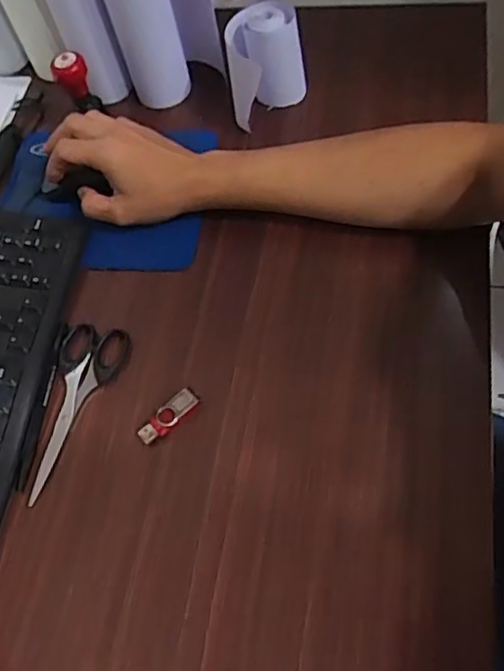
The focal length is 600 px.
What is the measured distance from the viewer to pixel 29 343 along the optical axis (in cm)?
51.0

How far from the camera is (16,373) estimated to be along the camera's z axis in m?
0.498

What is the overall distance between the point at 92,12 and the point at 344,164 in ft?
1.013

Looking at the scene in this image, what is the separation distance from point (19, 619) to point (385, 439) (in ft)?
0.938

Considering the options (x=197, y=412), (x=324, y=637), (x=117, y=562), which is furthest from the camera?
(x=197, y=412)

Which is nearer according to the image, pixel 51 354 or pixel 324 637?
pixel 324 637

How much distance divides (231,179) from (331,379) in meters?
0.208

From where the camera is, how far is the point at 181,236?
56.8 cm

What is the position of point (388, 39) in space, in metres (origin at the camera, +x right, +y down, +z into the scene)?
(0.157, -0.341, 0.704)

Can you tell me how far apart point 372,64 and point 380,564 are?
57.3 centimetres

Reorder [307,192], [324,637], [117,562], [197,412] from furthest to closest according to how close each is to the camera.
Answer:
[307,192], [197,412], [117,562], [324,637]

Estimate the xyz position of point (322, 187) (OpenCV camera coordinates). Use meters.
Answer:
(0.061, -0.128, 0.526)

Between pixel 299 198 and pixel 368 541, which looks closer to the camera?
pixel 368 541

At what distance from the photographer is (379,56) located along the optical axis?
28.15 inches

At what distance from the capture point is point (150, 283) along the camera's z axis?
55.2 centimetres

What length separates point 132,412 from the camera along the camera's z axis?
1.586 feet

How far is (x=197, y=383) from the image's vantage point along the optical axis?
1.595 feet

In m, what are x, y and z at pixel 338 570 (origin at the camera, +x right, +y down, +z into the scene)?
(0.057, 0.156, 0.395)

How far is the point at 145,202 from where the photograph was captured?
0.556 metres

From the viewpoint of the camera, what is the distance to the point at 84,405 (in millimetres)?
494

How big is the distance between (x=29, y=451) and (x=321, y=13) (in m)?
0.574

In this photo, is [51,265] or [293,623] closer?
[293,623]

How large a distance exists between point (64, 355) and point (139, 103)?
0.330 metres
